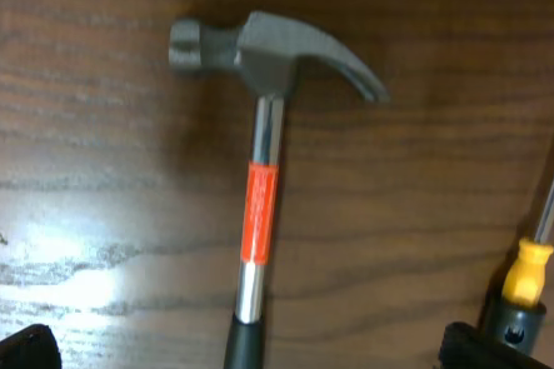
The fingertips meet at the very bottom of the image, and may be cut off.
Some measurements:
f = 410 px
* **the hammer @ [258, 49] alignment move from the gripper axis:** right 0.5 cm, then up 6.4 cm
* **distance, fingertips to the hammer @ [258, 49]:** 8.4 cm
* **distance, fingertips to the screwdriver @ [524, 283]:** 11.7 cm
